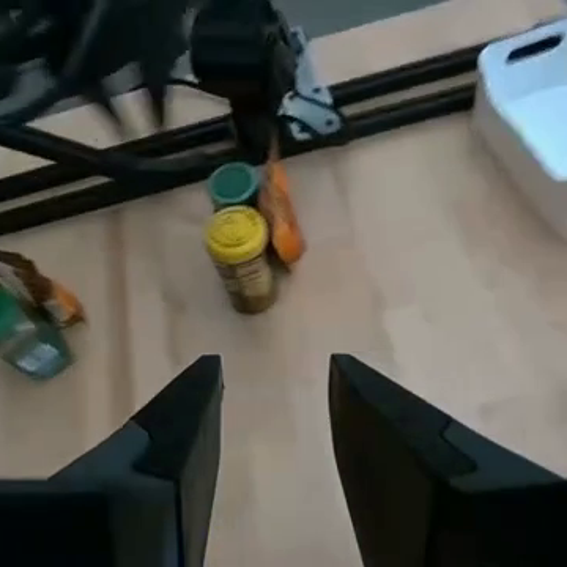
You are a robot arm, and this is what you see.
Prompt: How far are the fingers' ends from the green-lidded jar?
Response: Approximately 0.336 metres

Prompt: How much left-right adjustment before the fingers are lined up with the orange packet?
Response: Right: 0.040 metres

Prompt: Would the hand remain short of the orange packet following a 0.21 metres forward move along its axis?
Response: Yes

